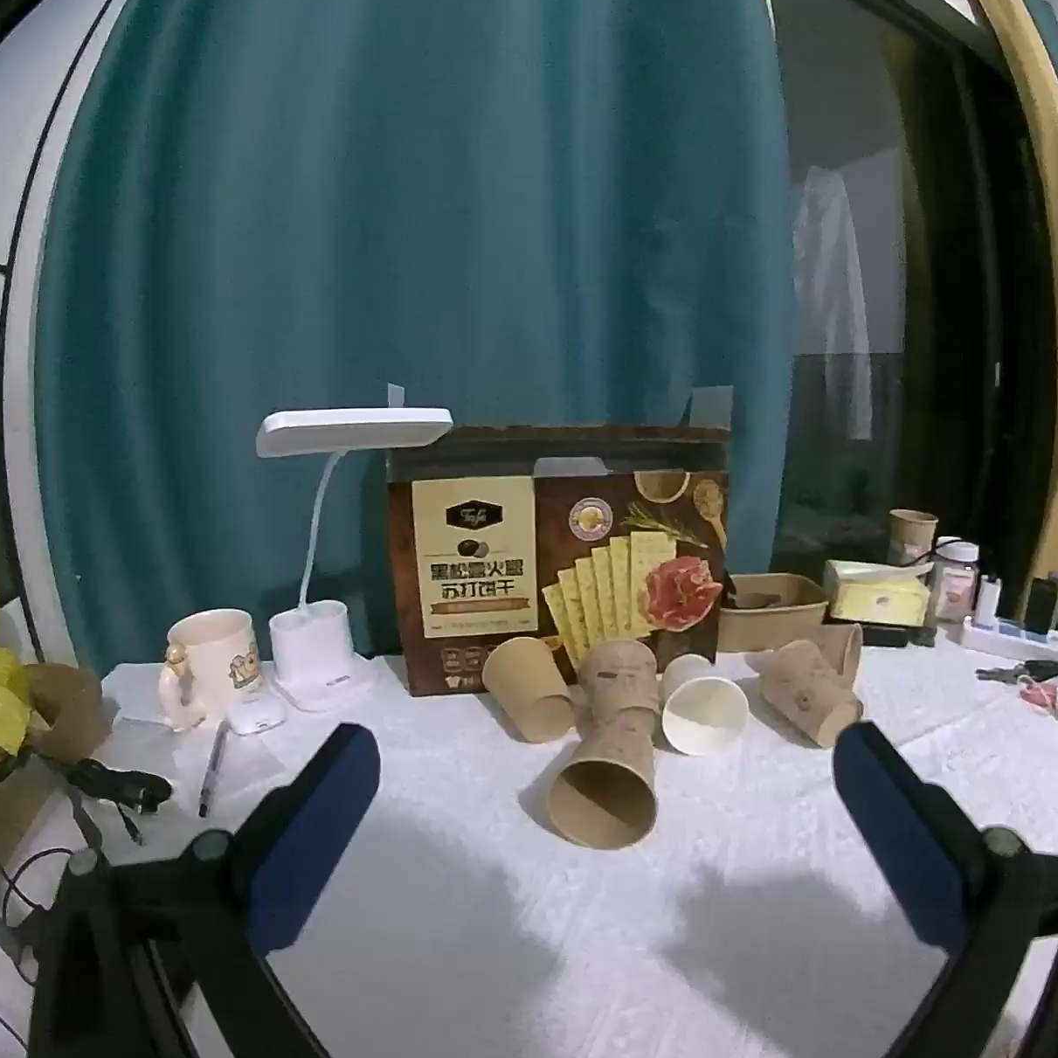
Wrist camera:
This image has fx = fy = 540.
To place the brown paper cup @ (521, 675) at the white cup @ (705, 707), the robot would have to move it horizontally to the right in the image.
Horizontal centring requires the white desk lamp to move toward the right.
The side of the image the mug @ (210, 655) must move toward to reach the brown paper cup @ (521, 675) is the right.
